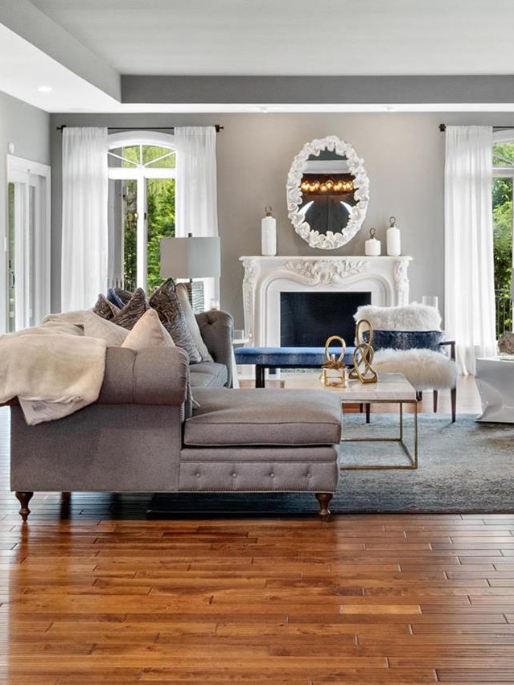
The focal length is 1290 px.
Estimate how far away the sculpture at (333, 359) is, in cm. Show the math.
Edges: (338, 336), (332, 387)
Physical span ≈ 33.5 cm
Span in pixels = √((338 − 332)² + (387 − 336)²) = 51 px
Depth = focal length × physical span / span in pixels = 1290 × 33.5 / 51 = 847.4 cm
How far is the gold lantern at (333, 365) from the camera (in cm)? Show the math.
Edges: (336, 335), (332, 387)
Physical span ≈ 33.8 cm
Span in pixels = √((336 − 332)² + (387 − 335)²) = 52 px
Depth = focal length × physical span / span in pixels = 1290 × 33.8 / 52 = 838.5 cm
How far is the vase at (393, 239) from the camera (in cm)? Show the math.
Edges: (391, 217), (393, 256)
Physical span ≈ 38.7 cm
Span in pixels = √((393 − 391)² + (256 − 217)²) = 39 px
Depth = focal length × physical span / span in pixels = 1290 × 38.7 / 39 = 1280.1 cm
